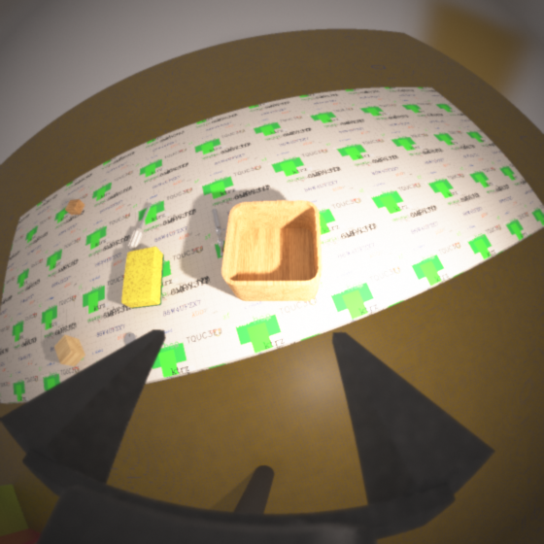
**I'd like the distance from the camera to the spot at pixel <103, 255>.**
Depth: 0.485 m.

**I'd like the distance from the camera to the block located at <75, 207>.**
Depth: 0.530 m.

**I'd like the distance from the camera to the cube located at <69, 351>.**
Depth: 0.359 m.

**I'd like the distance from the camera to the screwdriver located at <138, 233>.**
Depth: 0.475 m.

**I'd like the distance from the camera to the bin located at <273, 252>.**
Depth: 0.441 m.

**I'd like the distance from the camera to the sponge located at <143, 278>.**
Depth: 0.409 m.

